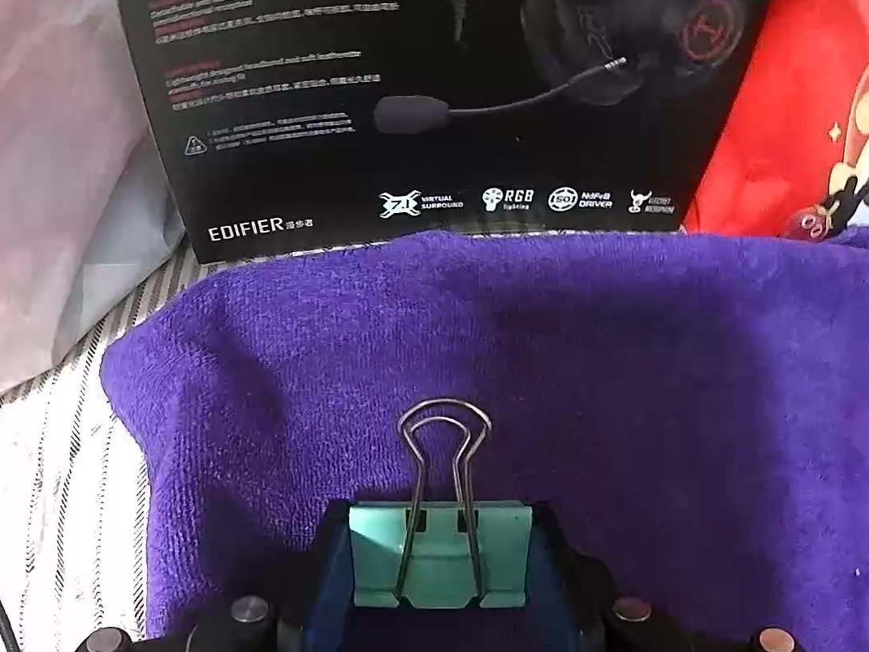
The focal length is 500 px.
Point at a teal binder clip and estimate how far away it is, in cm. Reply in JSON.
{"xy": [426, 554], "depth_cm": 10.9}
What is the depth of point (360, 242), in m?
0.184
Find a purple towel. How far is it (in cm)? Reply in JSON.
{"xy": [679, 393], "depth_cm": 15.0}
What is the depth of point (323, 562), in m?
0.089
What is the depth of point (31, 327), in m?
0.127
